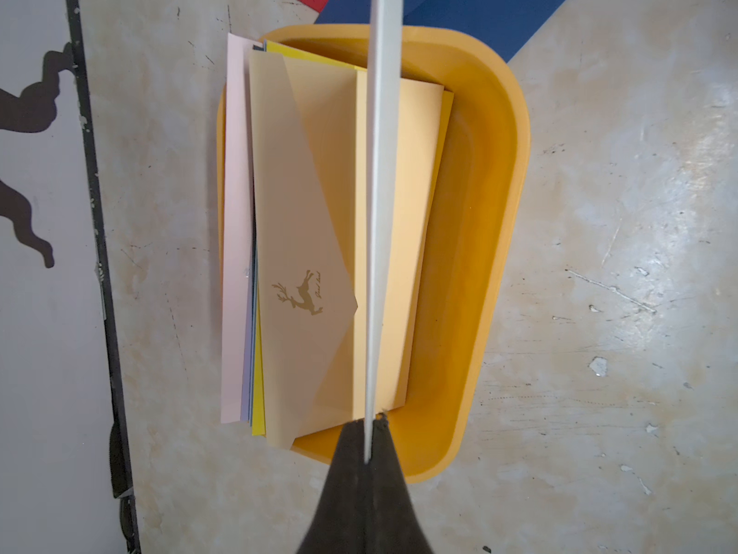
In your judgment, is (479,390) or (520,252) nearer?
(520,252)

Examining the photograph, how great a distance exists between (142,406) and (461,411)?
357 mm

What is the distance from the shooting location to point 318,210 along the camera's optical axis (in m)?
0.152

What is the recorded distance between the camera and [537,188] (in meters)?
0.201

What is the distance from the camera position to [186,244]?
10.84 inches

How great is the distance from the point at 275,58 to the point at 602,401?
0.287 meters

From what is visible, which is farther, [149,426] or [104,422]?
[104,422]

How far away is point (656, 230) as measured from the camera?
19.3cm

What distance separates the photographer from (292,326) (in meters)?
0.177

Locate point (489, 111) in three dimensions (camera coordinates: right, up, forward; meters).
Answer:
(0.064, 0.083, 0.165)

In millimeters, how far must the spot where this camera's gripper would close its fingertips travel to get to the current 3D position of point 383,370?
133

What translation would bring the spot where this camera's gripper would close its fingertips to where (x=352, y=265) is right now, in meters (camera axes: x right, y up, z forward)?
(-0.007, 0.053, 0.072)

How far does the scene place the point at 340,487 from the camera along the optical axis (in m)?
0.070

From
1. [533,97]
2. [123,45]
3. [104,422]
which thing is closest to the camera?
[533,97]

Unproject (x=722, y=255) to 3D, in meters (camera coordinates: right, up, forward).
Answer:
(0.210, 0.012, 0.189)

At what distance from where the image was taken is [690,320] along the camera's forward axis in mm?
202

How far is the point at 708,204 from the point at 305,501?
39.4 centimetres

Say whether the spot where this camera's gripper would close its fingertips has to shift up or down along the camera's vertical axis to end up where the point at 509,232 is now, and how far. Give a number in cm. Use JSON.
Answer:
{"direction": "up", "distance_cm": 6.8}

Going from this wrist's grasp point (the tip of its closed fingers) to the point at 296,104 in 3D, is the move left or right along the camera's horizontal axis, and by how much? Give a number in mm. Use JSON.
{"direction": "left", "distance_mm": 31}

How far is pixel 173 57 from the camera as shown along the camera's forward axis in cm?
23.2

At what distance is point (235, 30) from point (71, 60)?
0.189 meters

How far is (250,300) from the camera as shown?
0.609 ft

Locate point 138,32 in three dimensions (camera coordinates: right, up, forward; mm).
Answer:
(-183, 182, 233)

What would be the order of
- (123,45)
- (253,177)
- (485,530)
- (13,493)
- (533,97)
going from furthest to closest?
1. (13,493)
2. (485,530)
3. (123,45)
4. (533,97)
5. (253,177)

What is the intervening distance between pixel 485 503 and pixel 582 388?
0.128 metres

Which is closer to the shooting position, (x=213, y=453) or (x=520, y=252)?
(x=520, y=252)

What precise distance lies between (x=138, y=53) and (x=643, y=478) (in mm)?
494
